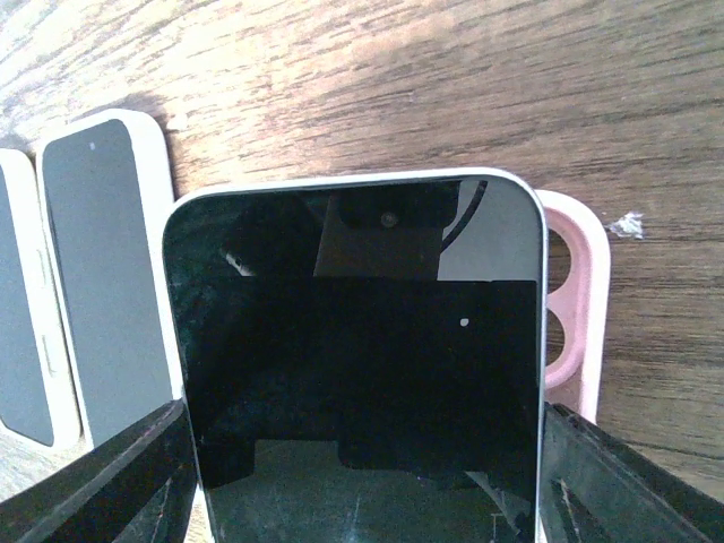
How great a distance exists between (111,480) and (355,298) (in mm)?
47

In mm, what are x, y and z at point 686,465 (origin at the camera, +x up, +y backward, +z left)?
(-41, -92, -68)

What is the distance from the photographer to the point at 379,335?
0.268 feet

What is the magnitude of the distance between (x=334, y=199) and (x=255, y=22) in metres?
0.084

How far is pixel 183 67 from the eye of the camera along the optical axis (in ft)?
0.483

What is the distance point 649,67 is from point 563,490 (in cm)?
8.3

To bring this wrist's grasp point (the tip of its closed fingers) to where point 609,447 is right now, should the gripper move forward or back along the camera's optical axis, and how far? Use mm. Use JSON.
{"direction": "back", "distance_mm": 23}

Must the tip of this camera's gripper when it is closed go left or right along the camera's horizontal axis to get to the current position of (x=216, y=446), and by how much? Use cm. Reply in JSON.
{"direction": "left", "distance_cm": 3.1}

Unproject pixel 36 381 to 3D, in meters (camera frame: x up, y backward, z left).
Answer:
(-0.055, -0.217, 0.161)

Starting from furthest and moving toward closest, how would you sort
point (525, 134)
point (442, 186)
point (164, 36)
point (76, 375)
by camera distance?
point (76, 375)
point (164, 36)
point (525, 134)
point (442, 186)

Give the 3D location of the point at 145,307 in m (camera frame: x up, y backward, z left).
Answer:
(-0.013, -0.160, 0.078)

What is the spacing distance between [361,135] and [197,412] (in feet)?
0.257

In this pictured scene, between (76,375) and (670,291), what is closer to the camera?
(670,291)

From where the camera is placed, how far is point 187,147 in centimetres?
15.3

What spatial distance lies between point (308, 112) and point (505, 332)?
8.3 cm

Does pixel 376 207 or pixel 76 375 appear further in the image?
pixel 76 375

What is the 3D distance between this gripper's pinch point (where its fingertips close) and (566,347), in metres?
0.048

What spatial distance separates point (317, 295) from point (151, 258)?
0.316 ft

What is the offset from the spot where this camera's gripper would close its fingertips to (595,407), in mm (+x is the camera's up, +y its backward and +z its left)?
(4, -2, -51)

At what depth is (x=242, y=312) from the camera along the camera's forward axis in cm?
8.4

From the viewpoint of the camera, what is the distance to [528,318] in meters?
0.080

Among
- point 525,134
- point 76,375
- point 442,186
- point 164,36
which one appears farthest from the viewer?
point 76,375

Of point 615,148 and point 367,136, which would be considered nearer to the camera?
point 615,148

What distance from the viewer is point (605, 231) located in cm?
9.2

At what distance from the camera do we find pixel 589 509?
0.250 ft

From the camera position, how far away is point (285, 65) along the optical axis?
126 millimetres

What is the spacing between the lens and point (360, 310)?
0.266 ft
